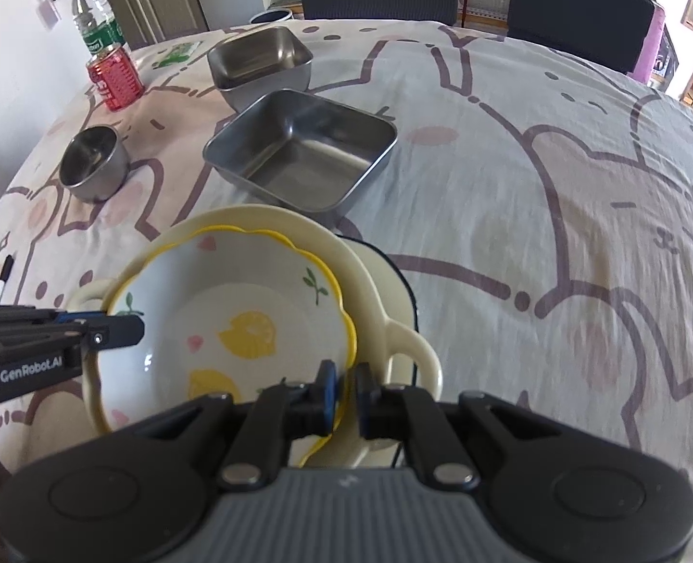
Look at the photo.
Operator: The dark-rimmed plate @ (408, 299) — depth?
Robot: 0.194 meters, roughly.
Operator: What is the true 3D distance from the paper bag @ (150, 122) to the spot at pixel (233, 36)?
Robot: I can't find the paper bag in this picture.
